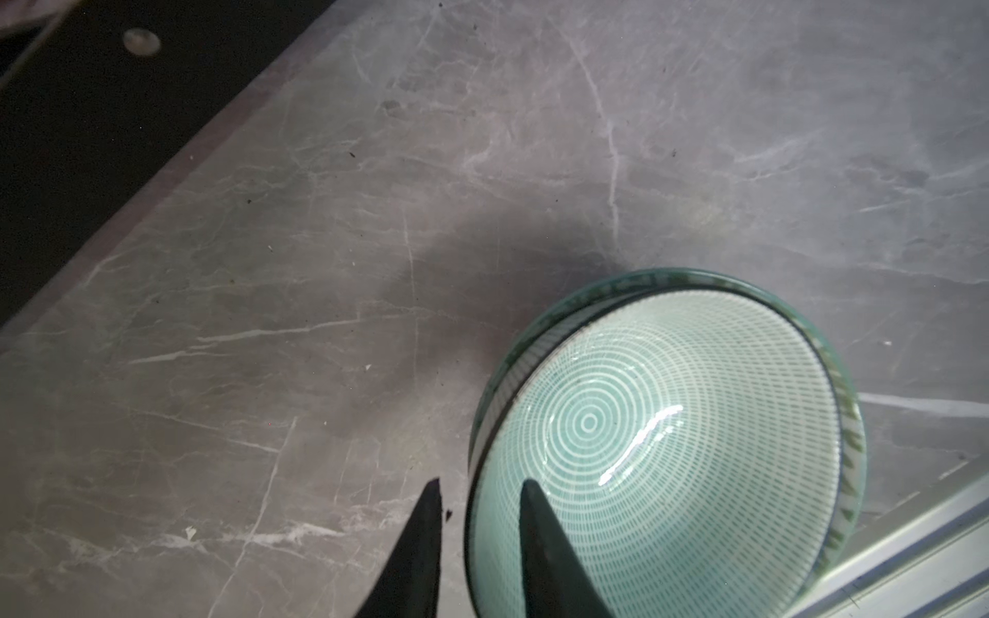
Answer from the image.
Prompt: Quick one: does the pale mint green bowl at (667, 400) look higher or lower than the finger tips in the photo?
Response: higher

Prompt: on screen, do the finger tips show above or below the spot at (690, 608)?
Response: above

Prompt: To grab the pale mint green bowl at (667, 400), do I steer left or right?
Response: right

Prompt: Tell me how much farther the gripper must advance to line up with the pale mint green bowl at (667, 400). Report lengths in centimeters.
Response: 4.9cm

